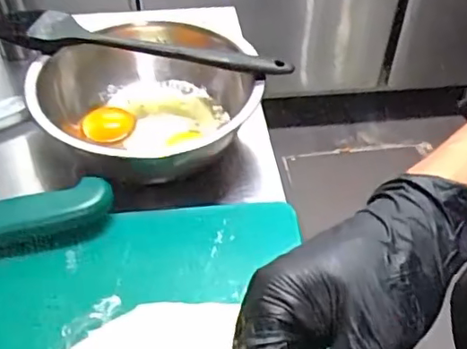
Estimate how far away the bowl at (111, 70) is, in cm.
45.7
